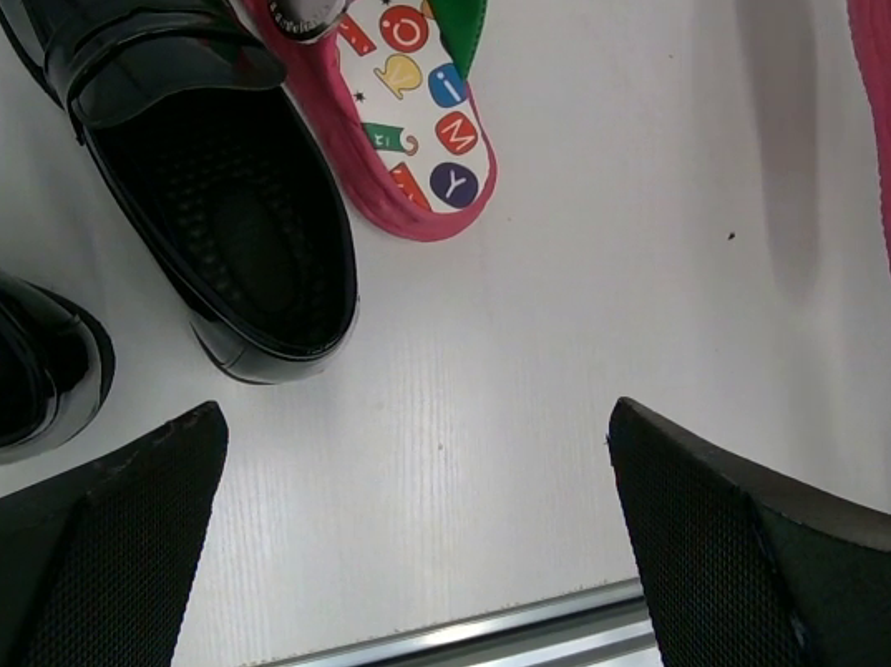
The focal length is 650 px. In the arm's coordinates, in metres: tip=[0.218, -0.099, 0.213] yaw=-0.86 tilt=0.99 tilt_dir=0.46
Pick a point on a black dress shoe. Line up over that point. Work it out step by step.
Black dress shoe: pixel (120, 20)
Spot straight below the gripper: (283, 393)
Offset right in the image ~ -0.075 m
Offset up in the image ~ 0.148 m
Image right, in the arm's axes = (cos(yaw), sin(yaw)) = (cos(-0.86), sin(-0.86)) = (0.652, -0.758)
Image up, in the arm's axes = (-sin(yaw), cos(yaw)) = (0.758, 0.652)
Move = offset right * image right + offset up * image up = -0.075 * (0.652, -0.758) + 0.148 * (0.758, 0.652) = (0.063, 0.153) m
New position = tip + move = (0.218, -0.099) + (0.063, 0.153) = (0.281, 0.054) m
Distance to move = sqrt(0.063**2 + 0.153**2) = 0.165 m
Lined up already (within 0.02 m)? 0.165 >= 0.02, so no
